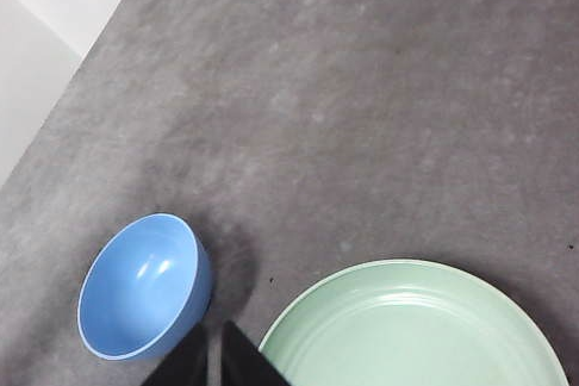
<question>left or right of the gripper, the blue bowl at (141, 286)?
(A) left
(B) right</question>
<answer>(A) left</answer>
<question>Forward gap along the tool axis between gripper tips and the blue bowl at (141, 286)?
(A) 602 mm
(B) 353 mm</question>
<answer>(B) 353 mm</answer>
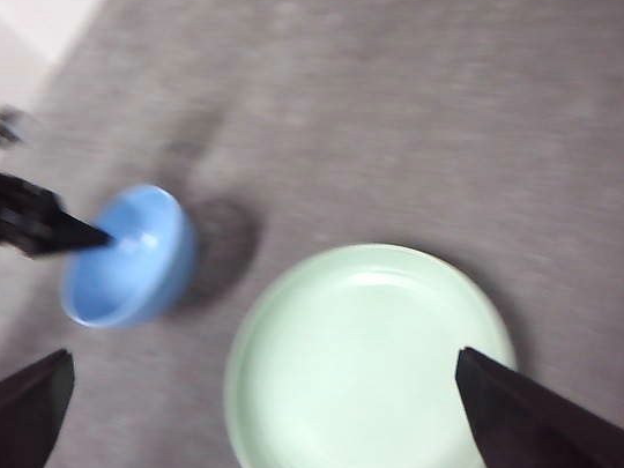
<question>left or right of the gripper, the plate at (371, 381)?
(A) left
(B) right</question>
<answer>(B) right</answer>
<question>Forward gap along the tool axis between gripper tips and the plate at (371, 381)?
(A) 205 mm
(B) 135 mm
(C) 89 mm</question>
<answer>(A) 205 mm</answer>
